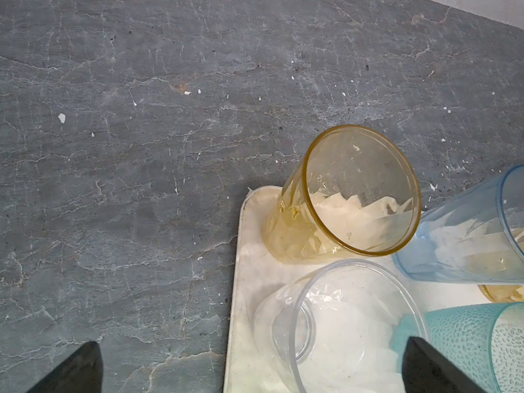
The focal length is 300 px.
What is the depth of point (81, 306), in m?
0.259
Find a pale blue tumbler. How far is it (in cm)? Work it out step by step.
Position in the image: (508, 232)
Endpoints: (492, 177), (493, 283)
Size in the image = √((493 − 492)² + (283 − 177)²) = 106 px
Actual size ≈ 8.0 cm
Depth = focal length × actual size ÷ size in the image = 300 × 8.0 ÷ 106 = 22.6 cm
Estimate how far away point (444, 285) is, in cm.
34.5
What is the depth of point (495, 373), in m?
0.200
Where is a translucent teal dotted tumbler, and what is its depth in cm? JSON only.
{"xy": [508, 345], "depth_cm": 21.0}
